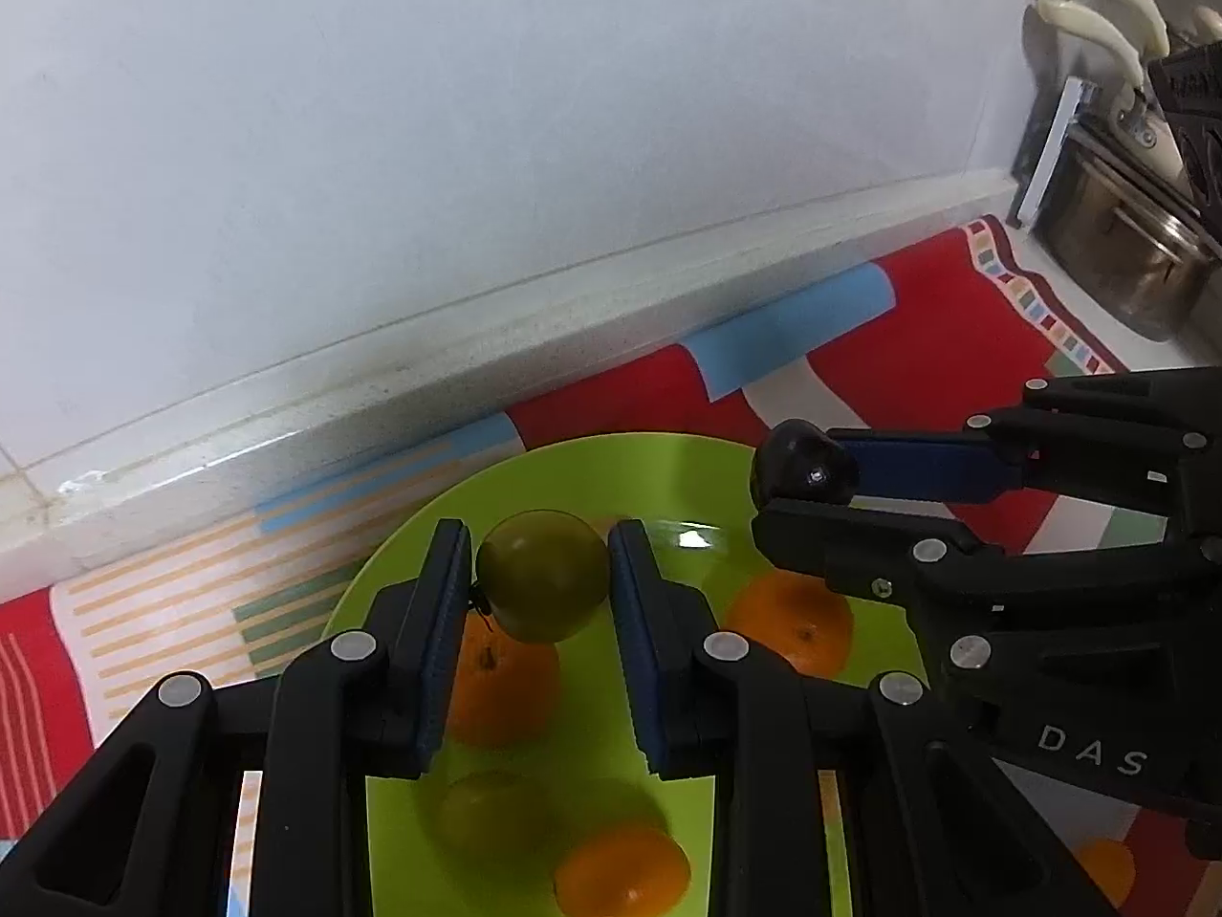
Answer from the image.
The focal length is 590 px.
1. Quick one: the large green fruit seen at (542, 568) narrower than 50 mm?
yes
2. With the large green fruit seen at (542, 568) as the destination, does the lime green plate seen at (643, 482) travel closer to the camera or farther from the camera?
closer
